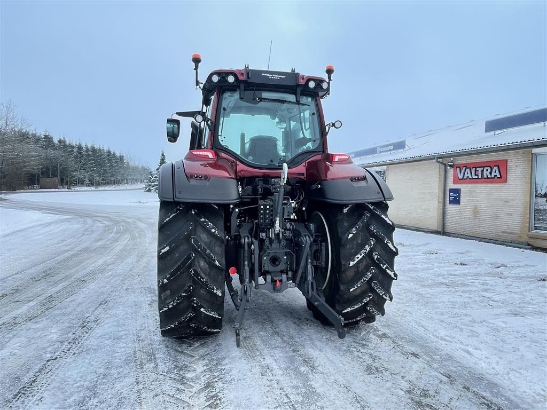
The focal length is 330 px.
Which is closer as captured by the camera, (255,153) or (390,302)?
(255,153)

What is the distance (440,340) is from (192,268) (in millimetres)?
2398

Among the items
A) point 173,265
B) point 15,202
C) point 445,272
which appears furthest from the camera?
point 15,202

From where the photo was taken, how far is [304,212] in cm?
355

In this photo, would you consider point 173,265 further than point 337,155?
No

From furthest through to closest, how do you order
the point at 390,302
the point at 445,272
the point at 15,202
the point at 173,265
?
the point at 15,202, the point at 445,272, the point at 390,302, the point at 173,265

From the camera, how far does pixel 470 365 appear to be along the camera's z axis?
2.62 meters

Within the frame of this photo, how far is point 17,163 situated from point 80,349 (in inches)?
1886

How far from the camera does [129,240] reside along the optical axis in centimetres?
938

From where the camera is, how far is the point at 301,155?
11.5 feet

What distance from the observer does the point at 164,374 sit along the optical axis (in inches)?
94.9

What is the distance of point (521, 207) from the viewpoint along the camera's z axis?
9156mm

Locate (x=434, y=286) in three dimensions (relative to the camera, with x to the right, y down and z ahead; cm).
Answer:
(250, 127, 506)

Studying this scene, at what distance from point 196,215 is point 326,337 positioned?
1642 millimetres

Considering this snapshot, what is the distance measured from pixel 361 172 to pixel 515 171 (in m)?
8.69

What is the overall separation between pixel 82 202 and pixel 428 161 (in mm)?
28471

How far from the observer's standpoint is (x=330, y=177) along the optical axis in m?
3.02

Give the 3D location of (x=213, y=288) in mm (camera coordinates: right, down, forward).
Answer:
(-490, 681, 2654)

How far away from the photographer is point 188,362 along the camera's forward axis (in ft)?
8.45

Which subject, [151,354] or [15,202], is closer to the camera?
[151,354]

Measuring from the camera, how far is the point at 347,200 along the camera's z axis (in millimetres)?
2834

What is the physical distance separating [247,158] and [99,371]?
2.22 metres

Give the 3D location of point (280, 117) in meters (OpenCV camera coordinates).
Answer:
(0.08, -0.96, 3.58)
